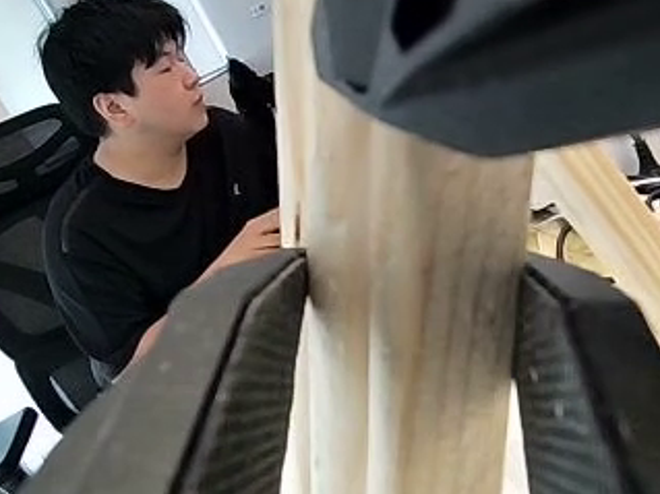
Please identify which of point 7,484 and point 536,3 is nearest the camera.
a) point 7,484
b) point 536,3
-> b
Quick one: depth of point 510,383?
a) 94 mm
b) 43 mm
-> a
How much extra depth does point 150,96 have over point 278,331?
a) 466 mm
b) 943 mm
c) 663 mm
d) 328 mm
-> b
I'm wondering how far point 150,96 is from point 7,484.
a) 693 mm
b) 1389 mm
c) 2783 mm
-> a
